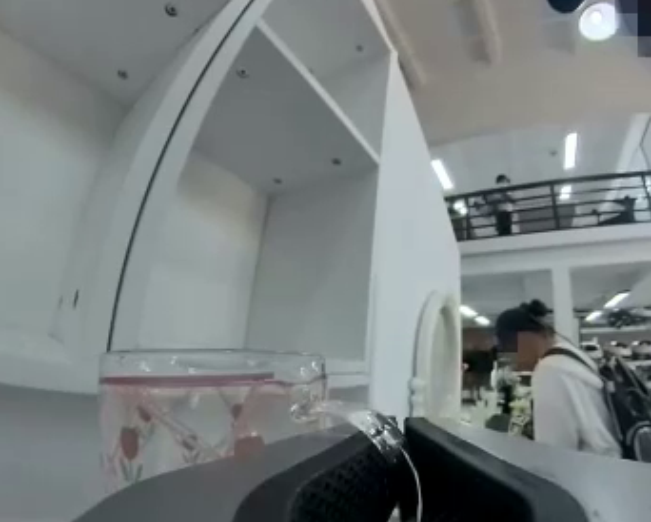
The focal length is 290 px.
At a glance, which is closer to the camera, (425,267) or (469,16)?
(425,267)

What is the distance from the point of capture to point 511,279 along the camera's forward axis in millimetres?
3383

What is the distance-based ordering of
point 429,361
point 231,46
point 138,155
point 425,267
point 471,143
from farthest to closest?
point 471,143 → point 425,267 → point 429,361 → point 231,46 → point 138,155

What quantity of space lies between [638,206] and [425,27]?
4.013m

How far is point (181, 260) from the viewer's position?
0.429 metres

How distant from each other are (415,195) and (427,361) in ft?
2.468

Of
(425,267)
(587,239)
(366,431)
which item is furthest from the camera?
(587,239)

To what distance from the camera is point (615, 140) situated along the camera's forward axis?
293.1 cm

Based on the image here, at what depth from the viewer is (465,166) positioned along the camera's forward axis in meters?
4.395

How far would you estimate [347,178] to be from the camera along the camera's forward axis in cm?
46.1

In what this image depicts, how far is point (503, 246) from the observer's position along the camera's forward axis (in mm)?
3228

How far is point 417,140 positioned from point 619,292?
4063 mm

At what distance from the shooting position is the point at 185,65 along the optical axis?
0.193m

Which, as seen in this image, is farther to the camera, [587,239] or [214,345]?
[587,239]

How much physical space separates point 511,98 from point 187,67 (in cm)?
505.0

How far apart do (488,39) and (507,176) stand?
2.213 metres

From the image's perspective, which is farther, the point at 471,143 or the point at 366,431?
the point at 471,143

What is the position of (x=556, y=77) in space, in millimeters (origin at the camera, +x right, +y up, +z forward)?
(3280, 2898, 3056)

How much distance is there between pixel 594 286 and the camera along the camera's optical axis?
2.902 meters

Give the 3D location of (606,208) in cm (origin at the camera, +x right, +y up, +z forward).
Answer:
(368.0, 79.2, 270.3)

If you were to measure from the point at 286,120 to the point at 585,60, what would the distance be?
5267 millimetres

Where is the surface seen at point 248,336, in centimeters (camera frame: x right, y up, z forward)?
(-13.5, -12.7, 49.2)

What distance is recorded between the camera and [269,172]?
49.1 centimetres
